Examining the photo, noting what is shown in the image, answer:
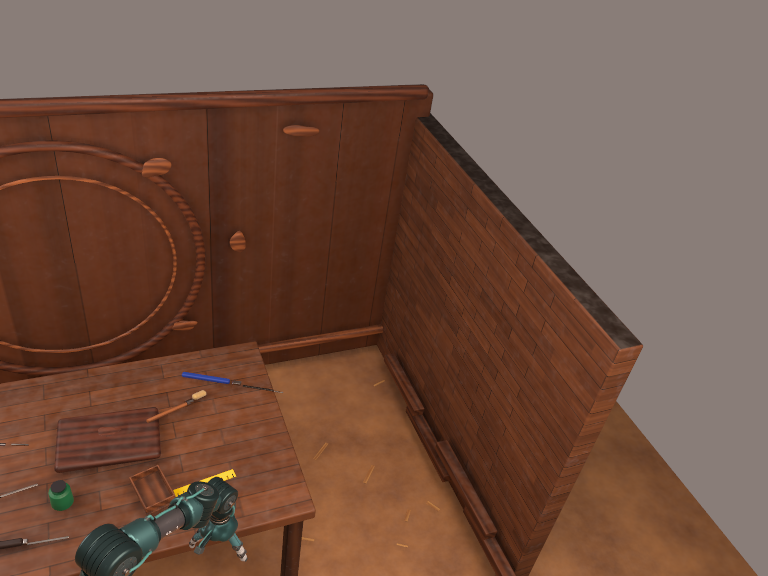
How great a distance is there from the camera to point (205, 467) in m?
2.567

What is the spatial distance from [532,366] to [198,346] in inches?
73.43

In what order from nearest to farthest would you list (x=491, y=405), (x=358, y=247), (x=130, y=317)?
(x=491, y=405)
(x=130, y=317)
(x=358, y=247)

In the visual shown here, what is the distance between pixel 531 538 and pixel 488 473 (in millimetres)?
354

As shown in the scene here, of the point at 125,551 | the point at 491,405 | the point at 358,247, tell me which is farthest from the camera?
the point at 358,247

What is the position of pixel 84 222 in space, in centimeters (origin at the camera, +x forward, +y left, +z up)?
(300.9, 128.9, 28.2)

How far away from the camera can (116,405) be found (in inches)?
107.62

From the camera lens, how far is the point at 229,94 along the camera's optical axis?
2851 mm

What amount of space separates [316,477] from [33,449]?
4.451 feet

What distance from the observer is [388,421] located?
149.04 inches

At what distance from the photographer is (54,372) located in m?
3.420

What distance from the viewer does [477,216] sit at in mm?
2887

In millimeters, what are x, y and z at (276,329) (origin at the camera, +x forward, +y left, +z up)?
(3832, 589, -227)

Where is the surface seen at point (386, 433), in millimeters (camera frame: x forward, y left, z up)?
(3720, -13, -774)

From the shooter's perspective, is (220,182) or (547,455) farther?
(220,182)

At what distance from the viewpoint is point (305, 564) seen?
3090 mm

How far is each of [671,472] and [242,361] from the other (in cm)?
238.6

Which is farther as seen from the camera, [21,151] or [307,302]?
[307,302]

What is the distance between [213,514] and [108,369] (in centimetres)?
122.8

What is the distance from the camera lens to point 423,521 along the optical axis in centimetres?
333.5

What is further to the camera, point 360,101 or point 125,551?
point 360,101

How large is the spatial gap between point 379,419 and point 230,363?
109.4 cm

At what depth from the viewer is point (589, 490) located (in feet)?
11.822
